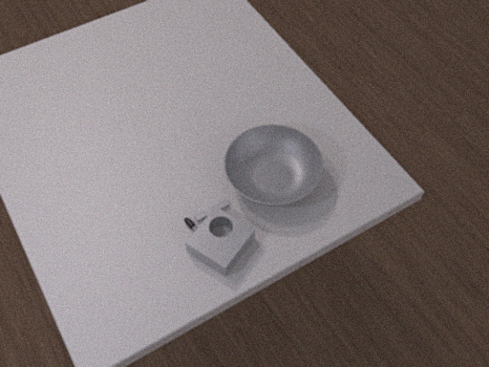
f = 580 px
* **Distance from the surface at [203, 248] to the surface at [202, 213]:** 8.5 centimeters
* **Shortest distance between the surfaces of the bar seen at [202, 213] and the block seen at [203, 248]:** 0.5 centimeters
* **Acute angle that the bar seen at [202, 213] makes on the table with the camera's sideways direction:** 31 degrees
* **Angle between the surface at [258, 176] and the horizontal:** 0 degrees
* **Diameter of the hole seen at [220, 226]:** 4.1 centimeters
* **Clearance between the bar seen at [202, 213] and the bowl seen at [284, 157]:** 2.8 centimeters
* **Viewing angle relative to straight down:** 34 degrees
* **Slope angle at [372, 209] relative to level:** 0 degrees
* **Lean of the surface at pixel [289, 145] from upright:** 47 degrees
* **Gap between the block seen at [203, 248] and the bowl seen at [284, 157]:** 3.8 centimeters
